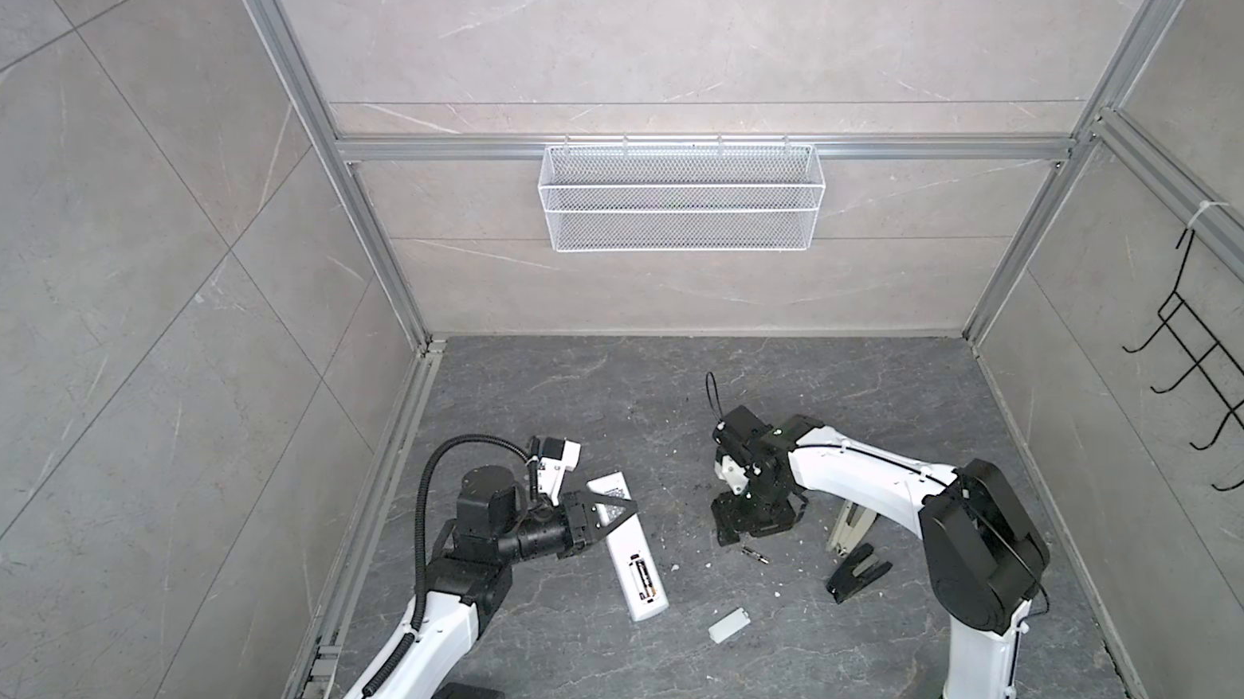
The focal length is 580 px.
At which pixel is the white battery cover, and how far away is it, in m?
(726, 626), 0.849 m
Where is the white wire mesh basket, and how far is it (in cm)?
(625, 183), 93.5 cm
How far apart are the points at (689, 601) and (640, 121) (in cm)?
74.9
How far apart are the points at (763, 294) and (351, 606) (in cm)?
90.4
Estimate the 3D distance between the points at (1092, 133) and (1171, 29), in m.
0.147
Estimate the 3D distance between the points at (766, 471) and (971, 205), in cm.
69.2
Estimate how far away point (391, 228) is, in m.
1.071
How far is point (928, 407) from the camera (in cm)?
111.8
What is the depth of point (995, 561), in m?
0.516
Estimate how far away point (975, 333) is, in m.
1.241
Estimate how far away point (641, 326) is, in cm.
124.9
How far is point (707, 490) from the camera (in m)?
0.995
